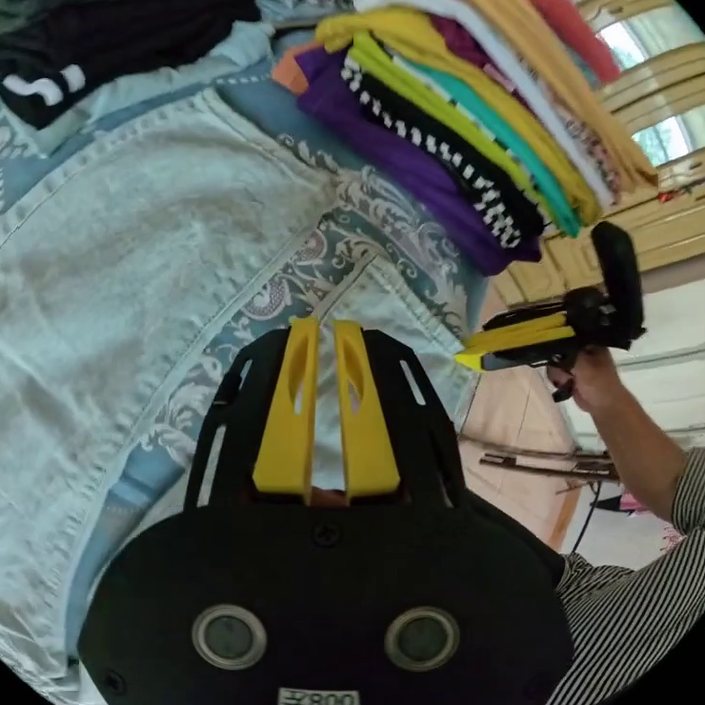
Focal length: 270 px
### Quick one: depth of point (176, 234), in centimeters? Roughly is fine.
16cm, roughly.

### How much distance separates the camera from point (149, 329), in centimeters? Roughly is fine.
It's 15cm away.

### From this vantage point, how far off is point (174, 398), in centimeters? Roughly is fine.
It's 16cm away.

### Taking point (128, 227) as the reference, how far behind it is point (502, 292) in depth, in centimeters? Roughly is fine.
Roughly 123cm.

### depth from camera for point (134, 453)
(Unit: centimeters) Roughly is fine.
Approximately 14cm.

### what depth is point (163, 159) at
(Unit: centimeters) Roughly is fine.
The camera is 15cm from point (163, 159).

